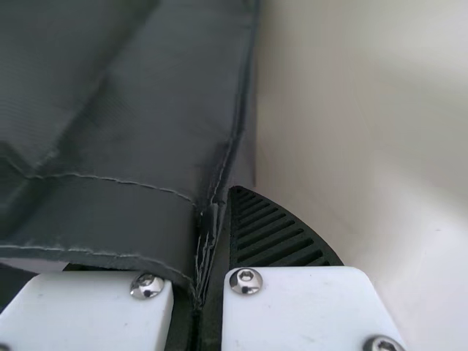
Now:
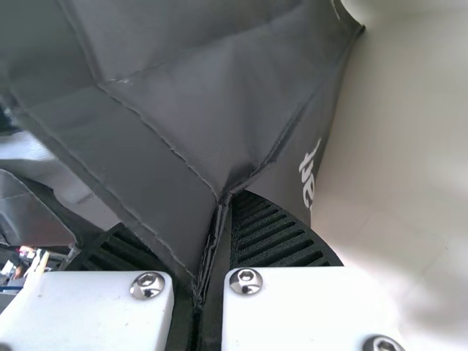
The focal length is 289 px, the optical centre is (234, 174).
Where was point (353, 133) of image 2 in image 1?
[291, 88]
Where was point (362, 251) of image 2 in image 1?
hidden
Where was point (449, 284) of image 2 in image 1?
hidden
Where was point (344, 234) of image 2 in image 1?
hidden
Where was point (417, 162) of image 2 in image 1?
[356, 130]
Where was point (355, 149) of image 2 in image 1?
[291, 109]
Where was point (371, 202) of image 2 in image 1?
[299, 177]
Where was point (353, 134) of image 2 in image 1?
[291, 90]
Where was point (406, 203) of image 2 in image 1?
[337, 182]
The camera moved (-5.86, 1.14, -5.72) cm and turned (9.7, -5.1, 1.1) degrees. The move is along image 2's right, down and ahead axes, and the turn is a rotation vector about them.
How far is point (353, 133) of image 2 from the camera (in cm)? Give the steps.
In image 1: (291, 88)
Lens distortion: small
With the camera's turn undone = (291, 88) rotated by (-9.7, 5.1, -1.1) degrees = (315, 137)
Disparity in x = 315 - 353 = -38 px
Pixels from centre = 315 - 234 = 81 px
Depth = (focal length * move right - pixels from centre * move ahead) / disparity = (289 * (-5.86) - 81 * (-5.72)) / (-38) = (-1693.54 - (-463.32)) / (-38) = -1230.22 / (-38) = 32.4 cm
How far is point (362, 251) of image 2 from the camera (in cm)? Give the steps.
In image 1: hidden, so can't triangulate
Depth: about 25.6 cm
